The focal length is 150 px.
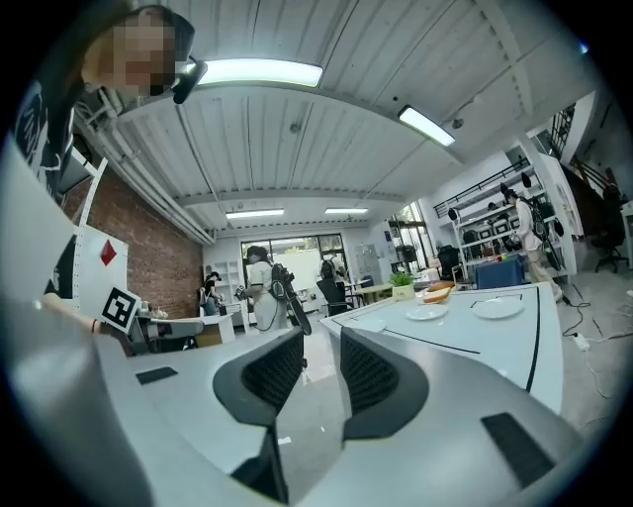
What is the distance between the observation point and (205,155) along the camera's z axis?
5.149ft

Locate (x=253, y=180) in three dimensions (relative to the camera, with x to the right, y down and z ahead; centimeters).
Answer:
(-119.8, -134.8, 239.3)

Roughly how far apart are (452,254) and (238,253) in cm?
562.0

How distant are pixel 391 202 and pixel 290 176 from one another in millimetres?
2862

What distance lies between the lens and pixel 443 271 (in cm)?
300.6

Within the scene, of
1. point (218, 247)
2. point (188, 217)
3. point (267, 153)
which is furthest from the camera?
point (218, 247)

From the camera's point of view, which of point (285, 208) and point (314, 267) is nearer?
point (285, 208)

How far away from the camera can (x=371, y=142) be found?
1952 millimetres

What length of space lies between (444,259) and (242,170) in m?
4.639

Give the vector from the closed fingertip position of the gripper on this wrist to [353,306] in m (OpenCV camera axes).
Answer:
(0.427, 0.587, 1.667)

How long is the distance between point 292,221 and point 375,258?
116.69 inches

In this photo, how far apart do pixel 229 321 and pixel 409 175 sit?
445.4 centimetres

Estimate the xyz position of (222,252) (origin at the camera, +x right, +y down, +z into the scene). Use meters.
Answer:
(-2.811, -0.091, 3.816)

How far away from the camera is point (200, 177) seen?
6.282ft

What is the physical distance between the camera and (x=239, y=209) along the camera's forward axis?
3192 millimetres

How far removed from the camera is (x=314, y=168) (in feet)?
7.973

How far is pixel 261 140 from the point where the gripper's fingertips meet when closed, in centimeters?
235.4

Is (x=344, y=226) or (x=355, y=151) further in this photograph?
(x=344, y=226)

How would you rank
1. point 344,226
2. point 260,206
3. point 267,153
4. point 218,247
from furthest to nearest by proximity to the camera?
point 344,226, point 218,247, point 260,206, point 267,153

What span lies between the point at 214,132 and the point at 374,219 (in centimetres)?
473.1

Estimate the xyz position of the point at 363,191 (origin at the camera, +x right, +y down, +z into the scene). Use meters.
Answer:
(1.088, -1.588, 3.463)

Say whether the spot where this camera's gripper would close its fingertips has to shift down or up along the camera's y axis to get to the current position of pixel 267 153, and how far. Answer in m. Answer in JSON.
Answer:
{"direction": "up", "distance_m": 1.569}

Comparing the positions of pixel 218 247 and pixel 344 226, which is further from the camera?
pixel 344 226

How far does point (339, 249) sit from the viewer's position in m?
4.791

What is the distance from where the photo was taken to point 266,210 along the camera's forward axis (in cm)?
283.7

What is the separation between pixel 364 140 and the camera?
1.908 metres

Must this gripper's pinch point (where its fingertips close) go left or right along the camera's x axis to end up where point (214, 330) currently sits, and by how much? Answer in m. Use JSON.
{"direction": "left", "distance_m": 1.093}
